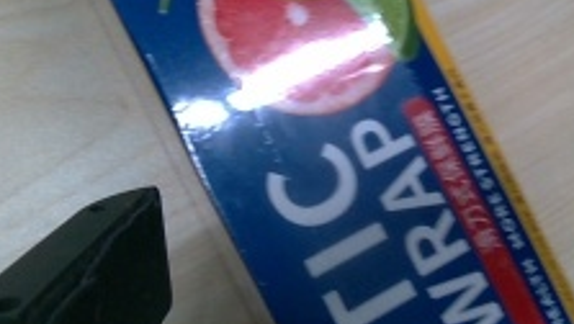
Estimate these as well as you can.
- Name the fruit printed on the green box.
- The box is blue; it shows a citrus slice, like grapefruit.
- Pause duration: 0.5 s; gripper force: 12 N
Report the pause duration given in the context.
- 0.5 s
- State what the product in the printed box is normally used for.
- Covering and wrapping food.
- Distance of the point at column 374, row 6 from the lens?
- 96 millimeters.
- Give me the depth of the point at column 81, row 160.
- 135 millimeters.
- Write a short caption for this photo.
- A blue wrap box on a pale wooden surface
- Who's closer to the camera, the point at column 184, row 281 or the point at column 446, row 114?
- The point at column 446, row 114.
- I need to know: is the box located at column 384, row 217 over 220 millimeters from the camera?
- No.
